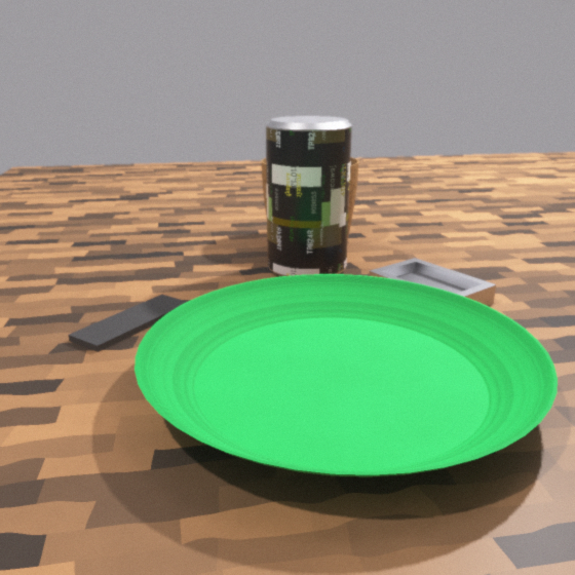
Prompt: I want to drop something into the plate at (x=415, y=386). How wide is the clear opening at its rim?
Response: 211 mm.

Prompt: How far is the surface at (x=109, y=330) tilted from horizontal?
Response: 0°.

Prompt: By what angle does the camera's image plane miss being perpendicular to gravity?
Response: 69°.

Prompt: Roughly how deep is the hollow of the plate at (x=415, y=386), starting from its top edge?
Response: 21 mm.

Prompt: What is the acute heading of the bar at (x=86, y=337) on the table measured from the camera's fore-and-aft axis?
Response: 34°.

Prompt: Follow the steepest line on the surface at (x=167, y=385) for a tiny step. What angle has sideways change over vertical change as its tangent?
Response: 54°.

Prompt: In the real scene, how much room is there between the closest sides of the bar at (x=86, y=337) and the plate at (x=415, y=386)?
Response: 36 mm.

